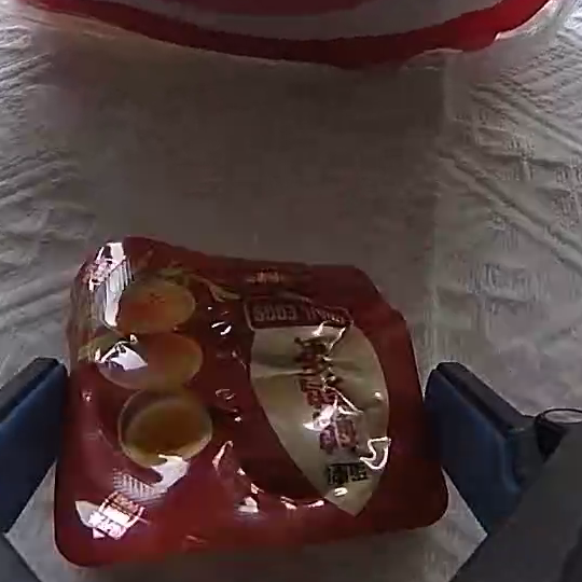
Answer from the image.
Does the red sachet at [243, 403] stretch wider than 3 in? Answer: No
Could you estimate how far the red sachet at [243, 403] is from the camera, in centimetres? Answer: 13
